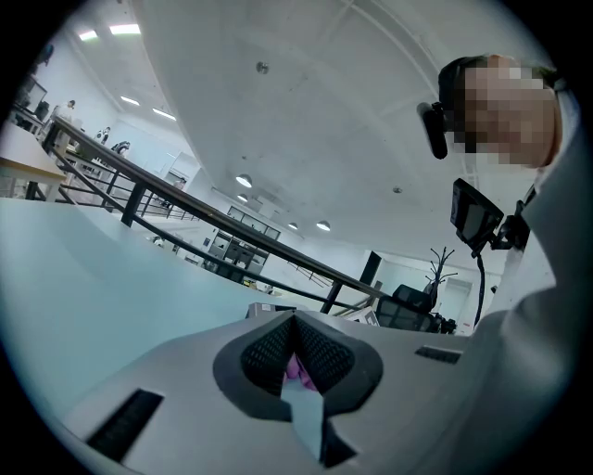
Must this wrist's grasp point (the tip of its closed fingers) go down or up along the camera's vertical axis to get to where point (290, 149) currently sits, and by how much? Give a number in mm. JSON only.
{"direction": "up", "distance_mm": 2538}

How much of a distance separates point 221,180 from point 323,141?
5425 mm

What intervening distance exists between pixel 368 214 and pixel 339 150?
2615 millimetres

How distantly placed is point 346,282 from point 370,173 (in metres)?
3.35

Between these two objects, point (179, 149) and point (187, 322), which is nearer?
point (187, 322)

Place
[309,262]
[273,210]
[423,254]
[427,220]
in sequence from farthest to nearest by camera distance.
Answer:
[273,210] → [423,254] → [427,220] → [309,262]

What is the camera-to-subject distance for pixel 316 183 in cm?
455.0

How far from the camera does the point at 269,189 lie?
20.072 ft

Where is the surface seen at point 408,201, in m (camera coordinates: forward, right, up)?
(3.364, 3.165, 0.998)

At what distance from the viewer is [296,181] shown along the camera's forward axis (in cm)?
487.8

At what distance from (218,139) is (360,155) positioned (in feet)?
13.23

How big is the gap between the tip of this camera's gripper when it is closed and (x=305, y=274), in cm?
714.0

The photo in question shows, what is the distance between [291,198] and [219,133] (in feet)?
12.38

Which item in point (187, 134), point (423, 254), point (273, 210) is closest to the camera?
point (187, 134)

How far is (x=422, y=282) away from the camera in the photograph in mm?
4365

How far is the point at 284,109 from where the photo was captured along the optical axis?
98.56 inches

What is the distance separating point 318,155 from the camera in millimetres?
3484

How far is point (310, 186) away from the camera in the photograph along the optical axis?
480.2 centimetres

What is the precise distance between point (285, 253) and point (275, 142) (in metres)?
3.91

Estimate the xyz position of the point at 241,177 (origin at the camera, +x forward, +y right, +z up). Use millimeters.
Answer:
(3782, -1674, 1733)

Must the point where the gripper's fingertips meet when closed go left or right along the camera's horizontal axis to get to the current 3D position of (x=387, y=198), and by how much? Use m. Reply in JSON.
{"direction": "right", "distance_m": 2.642}

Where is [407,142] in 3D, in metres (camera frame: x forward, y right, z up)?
(2.049, 2.170, 1.875)

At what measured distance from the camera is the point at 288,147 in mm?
3560

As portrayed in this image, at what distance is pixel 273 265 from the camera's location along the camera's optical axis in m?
8.65

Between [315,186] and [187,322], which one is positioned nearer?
[187,322]

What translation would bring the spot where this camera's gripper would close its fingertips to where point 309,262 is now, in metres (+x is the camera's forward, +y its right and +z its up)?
(0.772, 0.061, -0.111)

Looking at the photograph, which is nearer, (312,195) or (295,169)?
(295,169)
